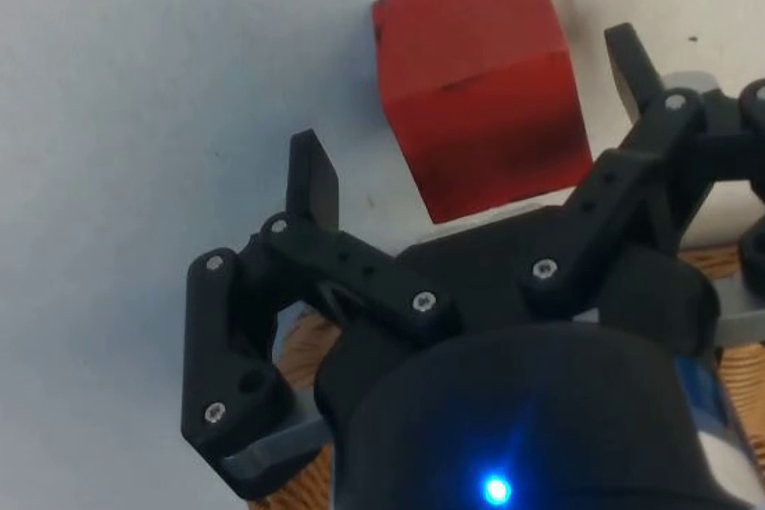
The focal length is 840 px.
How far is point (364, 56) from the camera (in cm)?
26.4
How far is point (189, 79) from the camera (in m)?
0.27
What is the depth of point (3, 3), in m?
0.25
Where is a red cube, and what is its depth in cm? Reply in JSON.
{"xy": [474, 61], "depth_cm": 21.5}
